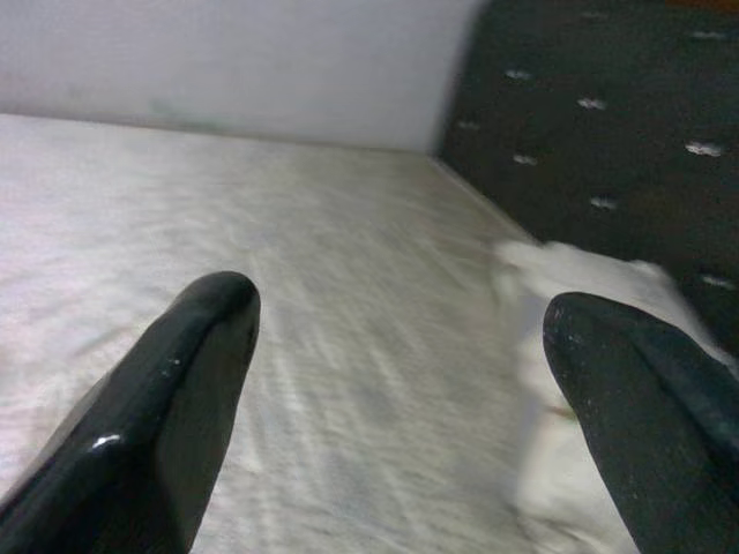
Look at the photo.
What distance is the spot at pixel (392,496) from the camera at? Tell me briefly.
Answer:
Around 53.0 cm.
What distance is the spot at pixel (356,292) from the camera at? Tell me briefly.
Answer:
Around 83.9 cm.
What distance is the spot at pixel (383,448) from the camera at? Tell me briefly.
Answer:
Around 58.1 cm.
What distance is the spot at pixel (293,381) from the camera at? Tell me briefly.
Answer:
Around 63.6 cm.
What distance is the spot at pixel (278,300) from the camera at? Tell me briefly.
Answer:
Around 76.8 cm.
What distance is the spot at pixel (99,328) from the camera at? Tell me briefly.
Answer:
Around 62.8 cm.
